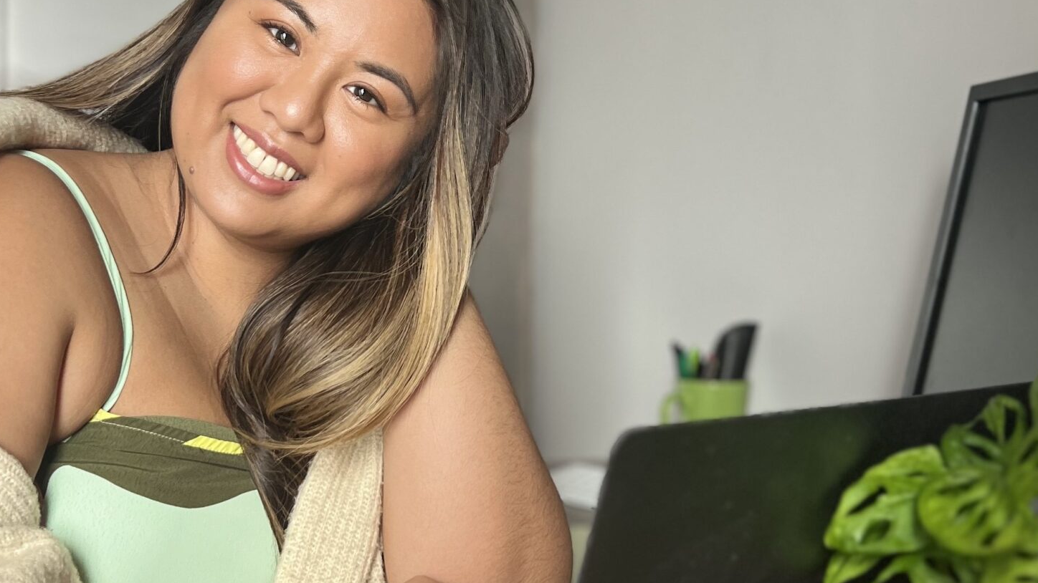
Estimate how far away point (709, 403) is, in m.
1.72
